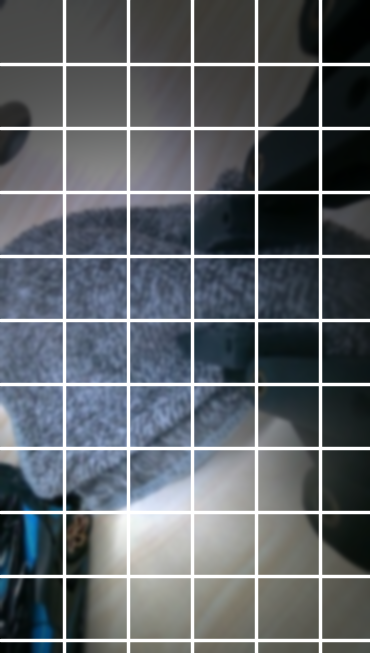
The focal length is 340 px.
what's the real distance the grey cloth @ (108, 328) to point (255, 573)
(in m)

0.117 m.

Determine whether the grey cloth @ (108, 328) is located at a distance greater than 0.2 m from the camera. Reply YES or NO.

NO.

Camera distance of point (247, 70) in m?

0.170 m.

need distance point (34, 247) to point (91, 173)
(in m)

0.104 m.

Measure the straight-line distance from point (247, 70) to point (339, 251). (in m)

0.150 m.

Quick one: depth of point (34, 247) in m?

0.115 m.

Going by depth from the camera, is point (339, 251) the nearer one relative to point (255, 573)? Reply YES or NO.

YES.

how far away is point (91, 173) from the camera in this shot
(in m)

0.198 m.

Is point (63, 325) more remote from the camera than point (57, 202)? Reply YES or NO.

NO.

